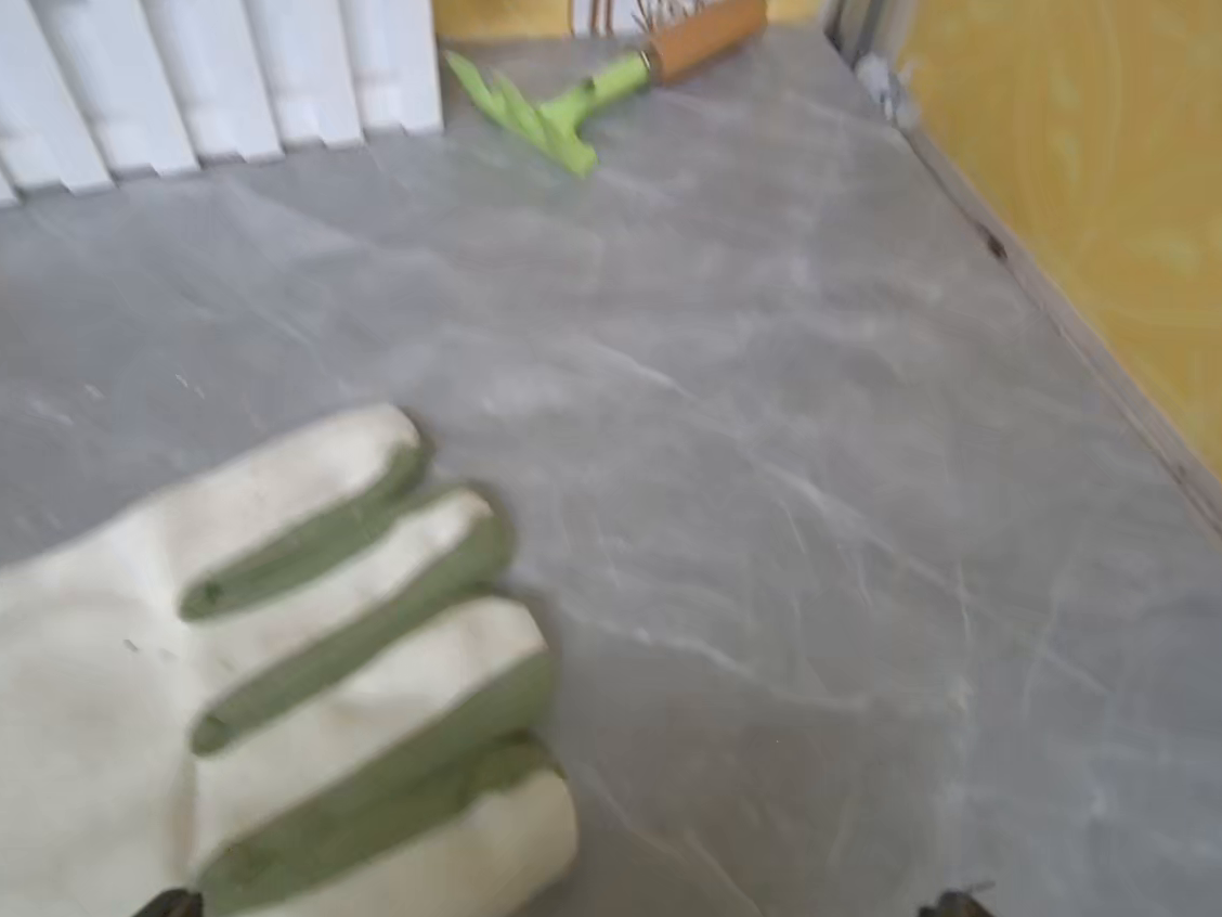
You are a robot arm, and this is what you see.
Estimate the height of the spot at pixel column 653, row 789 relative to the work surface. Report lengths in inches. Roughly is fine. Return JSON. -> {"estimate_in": 0}
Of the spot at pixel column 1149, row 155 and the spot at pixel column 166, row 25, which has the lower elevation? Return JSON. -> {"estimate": "spot at pixel column 1149, row 155"}
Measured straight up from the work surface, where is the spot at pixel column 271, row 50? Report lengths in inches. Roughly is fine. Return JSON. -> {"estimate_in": 2}
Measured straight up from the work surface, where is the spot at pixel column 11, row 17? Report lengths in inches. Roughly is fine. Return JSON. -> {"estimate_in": 3}
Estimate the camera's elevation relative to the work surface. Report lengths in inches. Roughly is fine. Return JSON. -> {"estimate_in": 7}
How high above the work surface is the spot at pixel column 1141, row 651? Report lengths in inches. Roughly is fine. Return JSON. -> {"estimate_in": 0}
